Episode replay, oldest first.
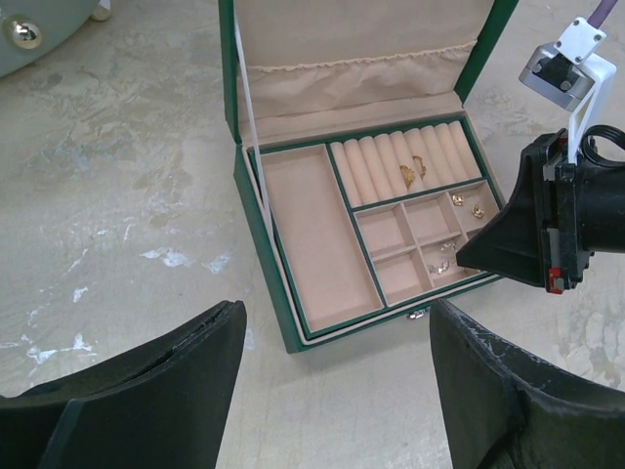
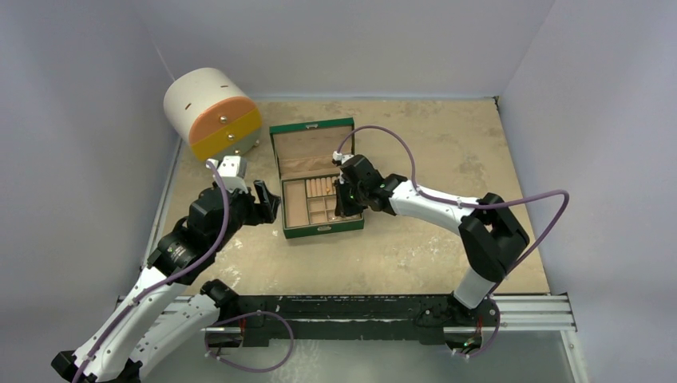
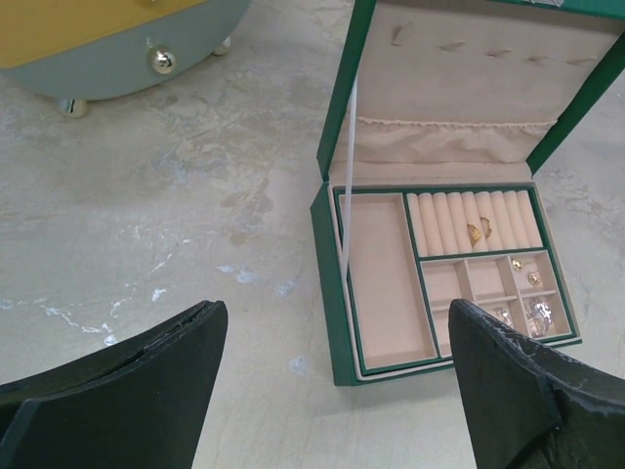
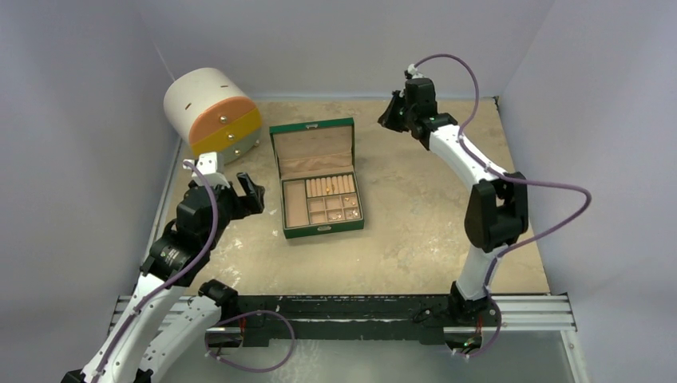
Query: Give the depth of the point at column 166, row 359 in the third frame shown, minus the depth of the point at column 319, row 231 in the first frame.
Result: -247 millimeters.
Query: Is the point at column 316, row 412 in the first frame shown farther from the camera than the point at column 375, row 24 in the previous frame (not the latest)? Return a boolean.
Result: True
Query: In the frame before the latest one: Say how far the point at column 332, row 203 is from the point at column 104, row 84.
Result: Around 217 millimeters.
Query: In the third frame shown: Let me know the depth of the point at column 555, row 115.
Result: Around 367 millimeters.
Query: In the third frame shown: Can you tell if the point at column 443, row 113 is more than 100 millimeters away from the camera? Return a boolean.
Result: True
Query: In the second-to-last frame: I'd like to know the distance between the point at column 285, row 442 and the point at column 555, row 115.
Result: Around 375 millimeters.
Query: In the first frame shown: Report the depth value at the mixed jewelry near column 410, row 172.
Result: Around 366 millimeters.
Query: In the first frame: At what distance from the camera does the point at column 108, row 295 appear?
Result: Around 349 millimeters.
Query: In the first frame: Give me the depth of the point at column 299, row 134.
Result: Around 358 millimeters.
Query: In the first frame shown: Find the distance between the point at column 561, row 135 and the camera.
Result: Around 267 millimeters.
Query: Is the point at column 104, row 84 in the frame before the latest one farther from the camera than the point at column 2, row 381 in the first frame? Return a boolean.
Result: True
